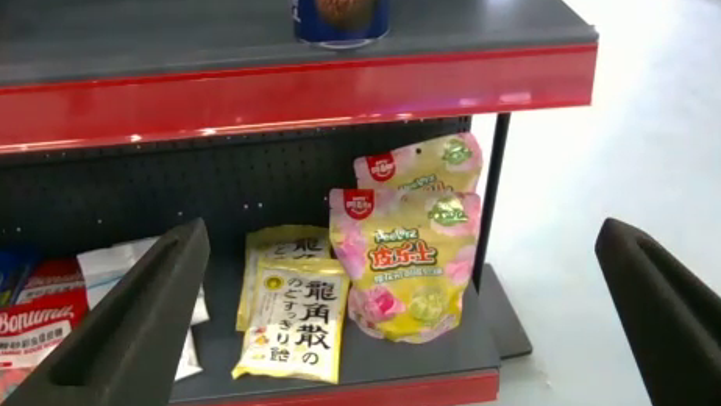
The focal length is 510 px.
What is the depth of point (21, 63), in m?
0.340
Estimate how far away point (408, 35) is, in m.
0.340
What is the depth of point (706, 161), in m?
1.800
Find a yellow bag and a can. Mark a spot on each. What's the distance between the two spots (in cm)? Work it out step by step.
Yellow bag: pixel (291, 349), depth: about 65.0 cm
Can: pixel (339, 2), depth: about 31.1 cm
Difference across the image: about 28.2 cm
Depth difference = 65.0 - 31.1 = 33.9 cm
Total distance = sqrt(difference across the image^2 + depth difference^2) = sqrt(28.2^2 + 33.9^2) = 44.1 cm
